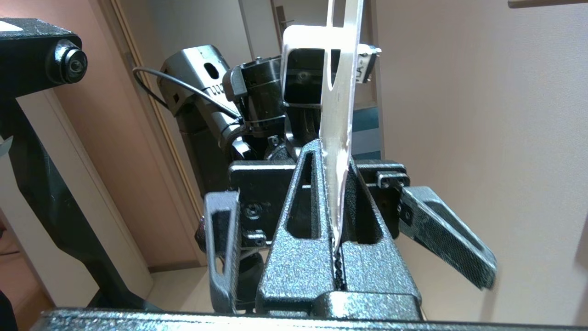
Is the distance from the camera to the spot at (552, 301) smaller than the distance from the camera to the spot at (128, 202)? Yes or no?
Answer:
Yes.
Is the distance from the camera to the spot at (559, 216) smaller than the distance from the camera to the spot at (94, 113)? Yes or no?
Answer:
Yes.
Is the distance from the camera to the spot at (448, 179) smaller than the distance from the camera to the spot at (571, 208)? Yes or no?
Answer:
No.
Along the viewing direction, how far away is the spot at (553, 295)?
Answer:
Around 42 centimeters.
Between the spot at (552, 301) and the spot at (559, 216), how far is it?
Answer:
Around 14 centimeters.
